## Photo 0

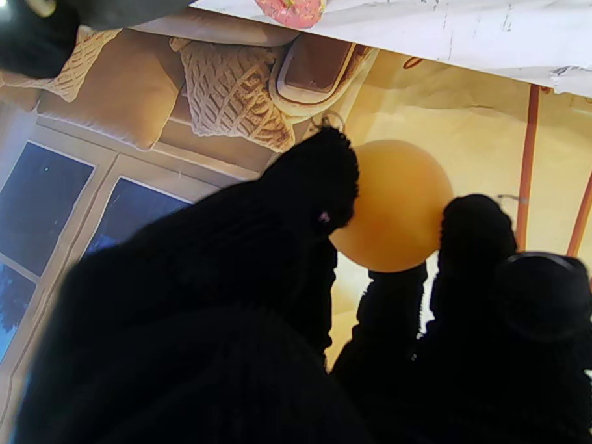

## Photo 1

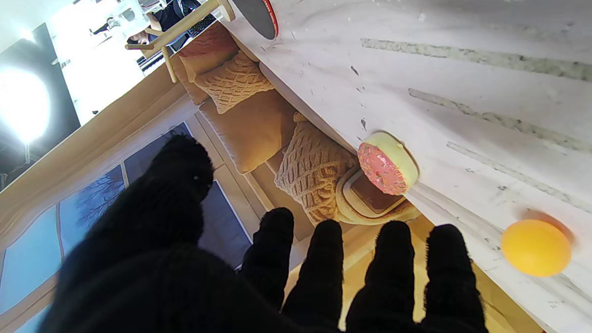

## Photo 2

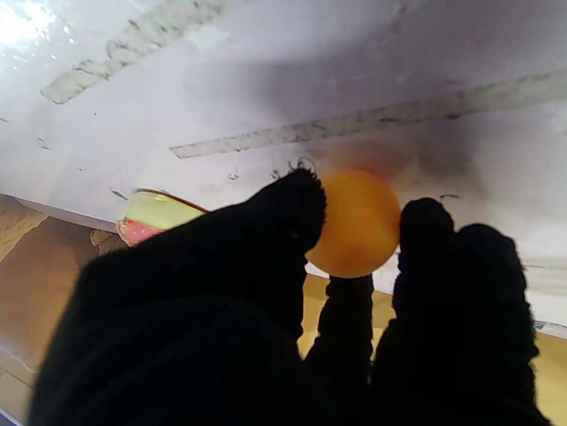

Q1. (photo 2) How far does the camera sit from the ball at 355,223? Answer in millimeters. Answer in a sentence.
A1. The distance between the lens and the ball at 355,223 is 109 mm.

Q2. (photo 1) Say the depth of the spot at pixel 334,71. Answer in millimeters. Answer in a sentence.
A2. The camera sees the spot at pixel 334,71 at a depth of 329 mm.

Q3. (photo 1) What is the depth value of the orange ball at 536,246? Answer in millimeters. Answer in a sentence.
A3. The range from the camera to the orange ball at 536,246 is 182 mm.

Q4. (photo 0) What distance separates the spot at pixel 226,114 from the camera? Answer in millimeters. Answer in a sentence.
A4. The distance from the camera to the spot at pixel 226,114 comes out to 582 mm.

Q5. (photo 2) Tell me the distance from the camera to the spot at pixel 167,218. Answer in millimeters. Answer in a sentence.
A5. The range from the camera to the spot at pixel 167,218 is 221 mm.

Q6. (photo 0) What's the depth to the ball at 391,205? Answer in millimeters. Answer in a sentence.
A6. Relative to the camera, the ball at 391,205 sits at a depth of 110 mm.

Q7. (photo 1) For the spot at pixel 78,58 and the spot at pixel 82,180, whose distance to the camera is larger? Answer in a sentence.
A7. For the spot at pixel 78,58 versus the spot at pixel 82,180, the deeper object is the spot at pixel 78,58.

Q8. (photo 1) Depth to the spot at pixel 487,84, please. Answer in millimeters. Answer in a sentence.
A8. In camera coordinates, the spot at pixel 487,84 has a depth of 158 mm.

